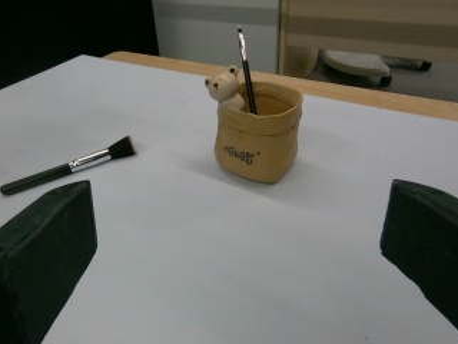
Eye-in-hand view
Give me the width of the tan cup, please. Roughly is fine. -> About 0.07 metres.
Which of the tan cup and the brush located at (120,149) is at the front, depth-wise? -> The tan cup.
